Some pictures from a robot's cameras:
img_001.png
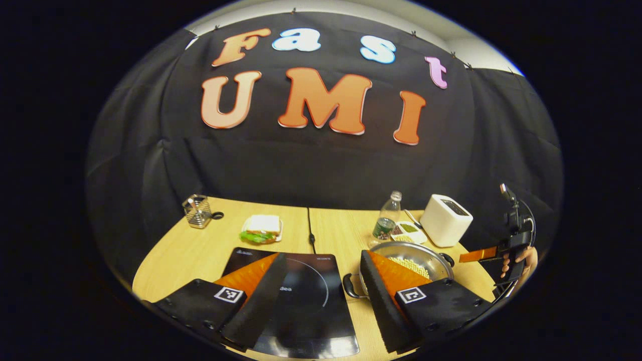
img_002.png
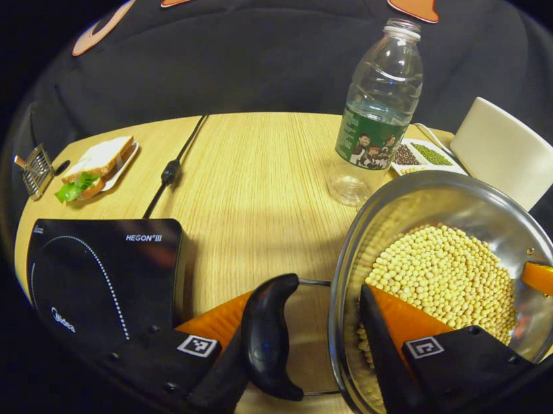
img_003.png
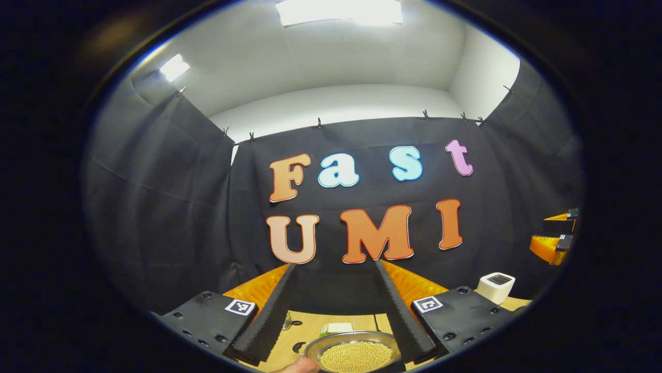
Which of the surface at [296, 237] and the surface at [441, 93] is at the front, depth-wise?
The surface at [296, 237].
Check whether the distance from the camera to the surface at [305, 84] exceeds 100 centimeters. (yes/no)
Yes.
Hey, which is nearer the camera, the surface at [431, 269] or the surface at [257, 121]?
Pretty sure it's the surface at [431, 269].
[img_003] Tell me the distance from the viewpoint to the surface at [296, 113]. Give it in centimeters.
Looks like 225.1 centimeters.
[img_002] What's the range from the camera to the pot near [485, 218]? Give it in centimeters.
Its depth is about 14.0 centimeters.
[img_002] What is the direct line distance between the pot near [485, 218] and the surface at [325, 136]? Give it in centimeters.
Straight line: 28.0 centimeters.
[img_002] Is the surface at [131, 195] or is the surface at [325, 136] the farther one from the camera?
The surface at [325, 136] is farther.
